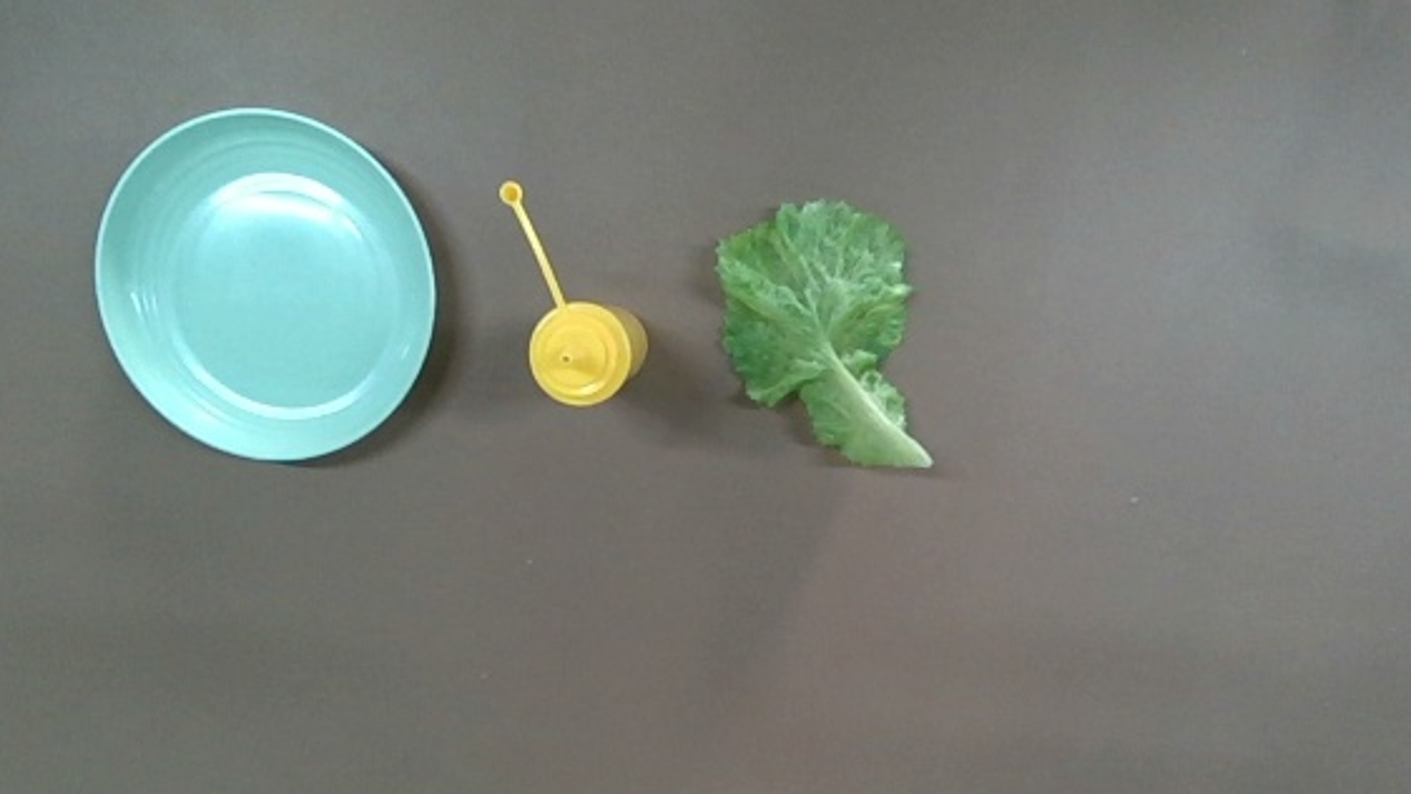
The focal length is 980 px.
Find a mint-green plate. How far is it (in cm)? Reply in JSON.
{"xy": [267, 282], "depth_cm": 57.6}
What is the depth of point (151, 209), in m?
0.559
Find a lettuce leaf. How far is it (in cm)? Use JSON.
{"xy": [812, 280], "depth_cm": 56.5}
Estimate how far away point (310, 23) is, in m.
0.555
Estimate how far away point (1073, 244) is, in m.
0.575
